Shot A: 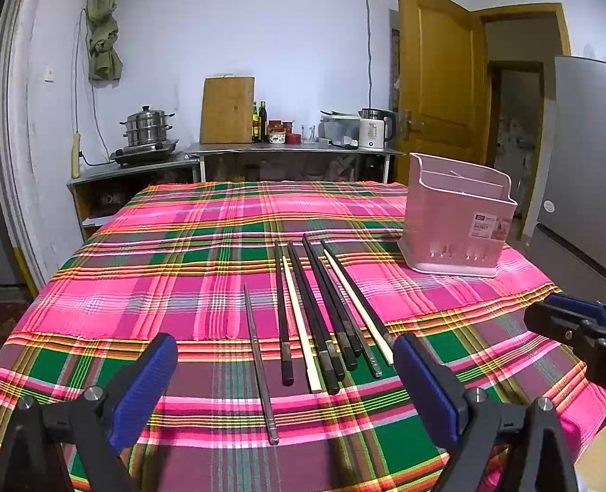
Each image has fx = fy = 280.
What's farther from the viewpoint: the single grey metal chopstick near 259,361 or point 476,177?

Point 476,177 is further away.

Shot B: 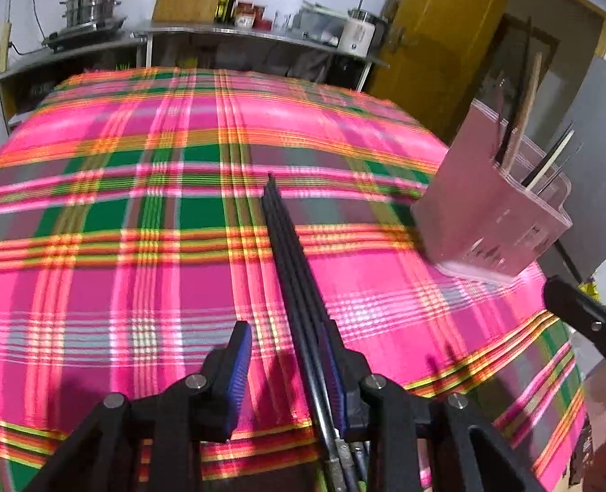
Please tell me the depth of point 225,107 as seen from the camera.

It's 0.316 meters away.

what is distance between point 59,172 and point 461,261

Just about 0.390 meters.

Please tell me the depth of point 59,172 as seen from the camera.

I'd estimate 0.179 meters.

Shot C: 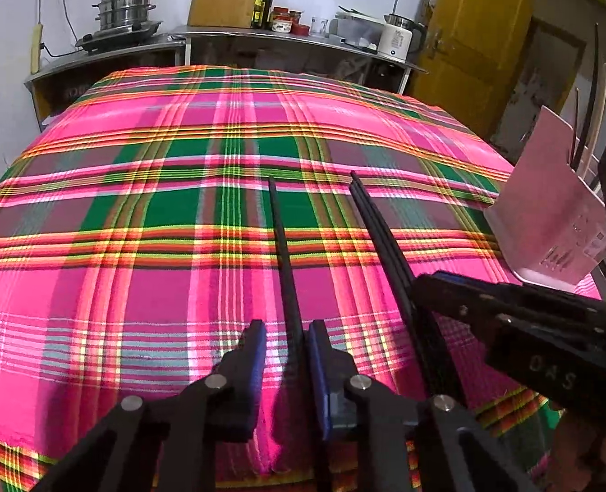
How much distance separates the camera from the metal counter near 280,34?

It's about 0.948 meters away.

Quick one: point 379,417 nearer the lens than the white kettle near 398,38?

Yes.

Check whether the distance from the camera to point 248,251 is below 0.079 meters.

No.

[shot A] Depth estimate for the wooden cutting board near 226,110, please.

Roughly 1.493 meters.

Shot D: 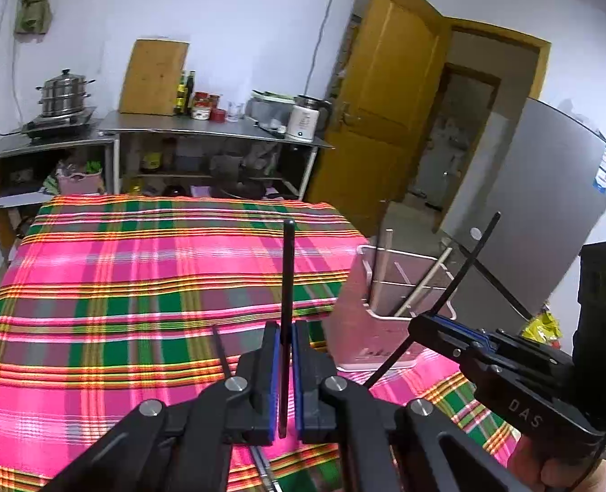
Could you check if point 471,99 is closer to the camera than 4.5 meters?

Yes.

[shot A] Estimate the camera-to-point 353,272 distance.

Approximately 0.325 meters.

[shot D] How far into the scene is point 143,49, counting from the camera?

That's 1.007 meters.

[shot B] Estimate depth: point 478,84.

Somewhere near 2.419 meters.

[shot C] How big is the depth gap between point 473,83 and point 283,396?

About 1.160 meters.

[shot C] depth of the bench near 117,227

The bench near 117,227 sits about 0.144 meters away.

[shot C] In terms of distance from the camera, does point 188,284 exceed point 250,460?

Yes.

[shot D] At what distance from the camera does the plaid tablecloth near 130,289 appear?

I'd say 0.337 meters.

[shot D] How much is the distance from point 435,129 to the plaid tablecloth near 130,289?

Best guess: 3.824 meters.

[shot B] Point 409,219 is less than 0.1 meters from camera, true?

No.

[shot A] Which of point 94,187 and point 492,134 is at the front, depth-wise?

Pretty sure it's point 94,187.

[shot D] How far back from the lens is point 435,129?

Approximately 3.154 meters.

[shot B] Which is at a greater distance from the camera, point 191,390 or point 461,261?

Point 461,261 is further away.

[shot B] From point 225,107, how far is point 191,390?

0.338 meters or so.

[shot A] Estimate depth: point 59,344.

I'd estimate 0.174 meters.

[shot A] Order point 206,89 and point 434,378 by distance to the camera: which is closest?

point 434,378

